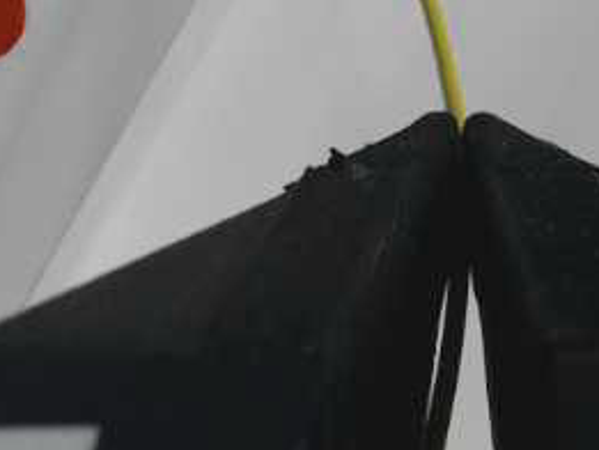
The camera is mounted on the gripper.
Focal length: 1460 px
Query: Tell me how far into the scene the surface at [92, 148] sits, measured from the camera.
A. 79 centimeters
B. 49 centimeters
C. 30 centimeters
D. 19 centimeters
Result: D
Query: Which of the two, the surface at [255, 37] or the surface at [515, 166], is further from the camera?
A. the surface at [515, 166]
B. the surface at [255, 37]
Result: B
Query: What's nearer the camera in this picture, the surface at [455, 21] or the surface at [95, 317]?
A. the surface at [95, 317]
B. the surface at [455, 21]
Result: A
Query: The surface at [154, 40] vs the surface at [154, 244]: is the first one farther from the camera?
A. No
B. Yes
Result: A
